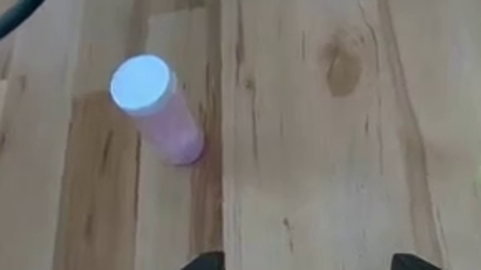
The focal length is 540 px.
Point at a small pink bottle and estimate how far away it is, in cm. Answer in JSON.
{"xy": [145, 88], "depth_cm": 22.1}
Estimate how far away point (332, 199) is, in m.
0.251
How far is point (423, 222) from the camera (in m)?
0.239
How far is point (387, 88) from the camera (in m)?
0.269
